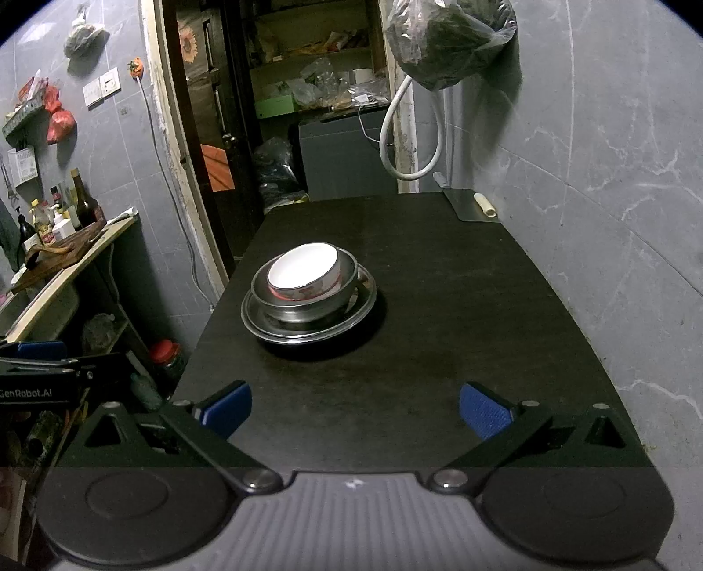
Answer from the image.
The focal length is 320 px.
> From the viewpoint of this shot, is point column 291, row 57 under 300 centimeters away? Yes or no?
Yes
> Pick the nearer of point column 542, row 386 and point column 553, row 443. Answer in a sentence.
Between point column 542, row 386 and point column 553, row 443, the one more in the foreground is point column 553, row 443.
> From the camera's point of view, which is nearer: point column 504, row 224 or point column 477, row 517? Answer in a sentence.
In the comparison between point column 504, row 224 and point column 477, row 517, the closer to the camera is point column 477, row 517.
